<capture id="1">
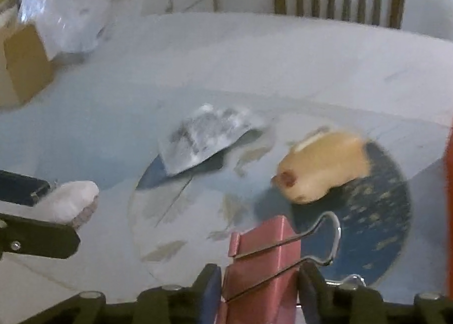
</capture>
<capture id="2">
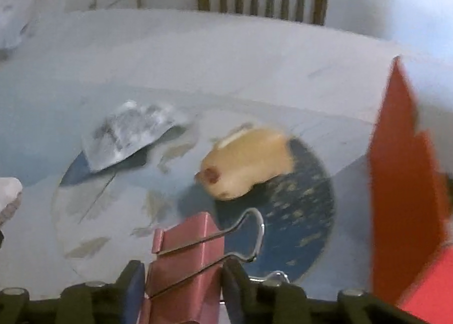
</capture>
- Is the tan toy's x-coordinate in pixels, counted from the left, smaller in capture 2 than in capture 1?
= yes
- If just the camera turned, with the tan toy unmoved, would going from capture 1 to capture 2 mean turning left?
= no
